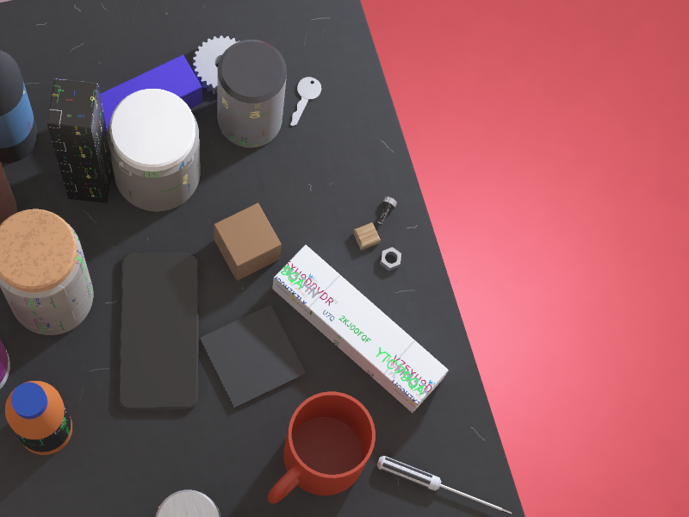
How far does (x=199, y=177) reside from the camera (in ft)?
4.84

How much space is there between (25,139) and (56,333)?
19.5cm

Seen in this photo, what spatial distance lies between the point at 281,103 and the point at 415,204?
0.579ft

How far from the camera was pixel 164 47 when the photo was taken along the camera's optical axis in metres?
1.53

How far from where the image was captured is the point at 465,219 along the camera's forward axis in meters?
2.28

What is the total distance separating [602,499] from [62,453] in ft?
3.35

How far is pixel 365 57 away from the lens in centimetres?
154.5

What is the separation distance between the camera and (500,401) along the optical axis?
2.20 meters

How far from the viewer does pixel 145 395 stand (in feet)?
4.62

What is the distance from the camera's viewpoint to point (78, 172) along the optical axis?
4.582 feet

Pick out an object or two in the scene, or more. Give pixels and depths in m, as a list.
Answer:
- screwdriver (423, 478): 1.399 m
- cube (247, 241): 1.421 m

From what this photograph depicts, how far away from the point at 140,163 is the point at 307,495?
35.1 centimetres

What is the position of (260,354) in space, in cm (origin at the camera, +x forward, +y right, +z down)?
(143.1, -8.2, 9.4)

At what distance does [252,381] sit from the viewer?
1423mm

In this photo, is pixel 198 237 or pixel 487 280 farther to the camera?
pixel 487 280

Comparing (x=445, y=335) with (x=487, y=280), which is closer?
(x=445, y=335)

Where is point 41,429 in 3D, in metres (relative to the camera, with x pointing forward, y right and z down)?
(1.302, -0.268, 0.151)

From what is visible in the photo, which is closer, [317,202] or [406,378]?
[406,378]
